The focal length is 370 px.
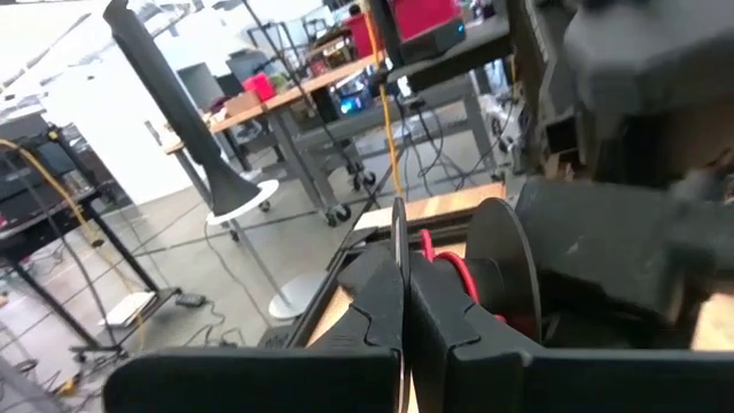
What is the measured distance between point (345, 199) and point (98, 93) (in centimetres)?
434.2

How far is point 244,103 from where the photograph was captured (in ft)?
8.184

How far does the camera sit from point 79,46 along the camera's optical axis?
15.964ft

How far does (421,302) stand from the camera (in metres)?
0.077

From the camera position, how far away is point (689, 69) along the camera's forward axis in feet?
0.397

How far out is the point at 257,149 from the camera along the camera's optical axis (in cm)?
353.5

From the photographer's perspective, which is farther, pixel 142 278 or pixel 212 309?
pixel 142 278

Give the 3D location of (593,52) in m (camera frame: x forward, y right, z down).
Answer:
(0.135, 0.082, -0.058)

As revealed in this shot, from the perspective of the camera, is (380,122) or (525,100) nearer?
(525,100)

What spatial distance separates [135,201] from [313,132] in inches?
172.04

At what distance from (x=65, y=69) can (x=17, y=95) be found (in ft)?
2.086

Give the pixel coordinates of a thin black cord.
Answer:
[399, 234]

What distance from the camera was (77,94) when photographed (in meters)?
4.966

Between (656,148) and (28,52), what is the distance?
6614mm

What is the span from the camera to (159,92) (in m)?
1.589

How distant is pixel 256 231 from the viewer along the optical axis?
10.975ft

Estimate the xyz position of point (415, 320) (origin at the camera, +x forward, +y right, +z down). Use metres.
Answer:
(0.082, 0.010, 0.024)

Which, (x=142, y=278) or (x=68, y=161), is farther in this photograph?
(x=142, y=278)
